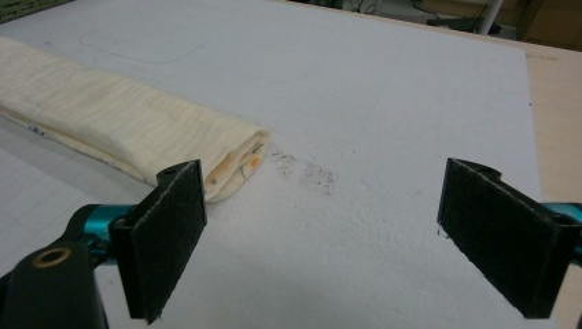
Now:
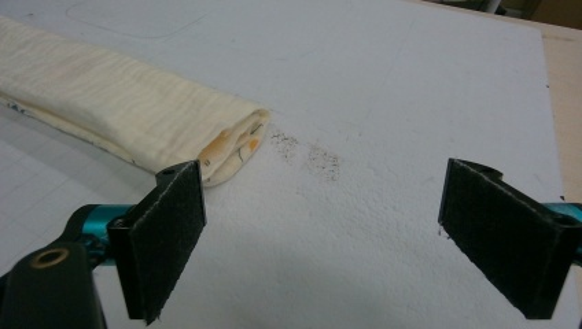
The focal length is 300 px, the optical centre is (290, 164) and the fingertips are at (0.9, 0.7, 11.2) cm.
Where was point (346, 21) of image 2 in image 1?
[341, 44]
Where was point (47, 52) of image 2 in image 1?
[65, 79]
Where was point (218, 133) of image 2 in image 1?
[225, 156]
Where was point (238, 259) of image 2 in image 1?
[239, 268]
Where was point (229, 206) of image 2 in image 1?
[232, 219]
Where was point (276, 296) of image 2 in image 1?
[275, 302]
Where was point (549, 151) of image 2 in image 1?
[532, 165]
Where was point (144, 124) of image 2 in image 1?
[158, 147]
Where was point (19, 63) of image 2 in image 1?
[40, 89]
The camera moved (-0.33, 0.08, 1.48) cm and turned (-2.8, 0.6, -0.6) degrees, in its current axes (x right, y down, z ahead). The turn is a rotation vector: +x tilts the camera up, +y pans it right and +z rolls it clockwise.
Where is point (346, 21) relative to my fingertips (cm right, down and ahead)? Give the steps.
Same point in image 1: (341, 44)
Lens distortion: small
Without the rotation = (341, 44) rotated by (2.8, -0.6, 0.6) degrees = (340, 27)
Disparity in x = 340 - 346 = -6 px, too small to triangulate
Estimated depth ≈ 31.5 cm
Right of the camera ≈ 5.9 cm
Down from the camera ≈ -15.2 cm
From the fingertips = (right, down, depth) - fingertips = (5.9, -15.2, 31.5) - (0.9, 0.7, 11.2) = (5.0, -15.9, 20.3) cm
Would the fingertips close on that exact spot? no
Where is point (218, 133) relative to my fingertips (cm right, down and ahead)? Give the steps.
Same point in image 1: (225, 156)
Lens distortion: small
Without the rotation = (225, 156) rotated by (2.8, -0.6, 0.6) degrees = (222, 141)
Disparity in y = 141 - 133 = 8 px, too small to triangulate
Estimated depth ≈ 16.1 cm
Right of the camera = (x - centre x) · depth / focal length = (218 - 290) · 16.1 / 300 = -3.9 cm
Down from the camera = (y - centre y) · depth / focal length = (133 - 164) · 16.1 / 300 = -1.7 cm
From the fingertips = (right, down, depth) - fingertips = (-3.9, -1.7, 16.1) - (0.9, 0.7, 11.2) = (-4.8, -2.4, 4.9) cm
Would the fingertips close on that exact spot? no
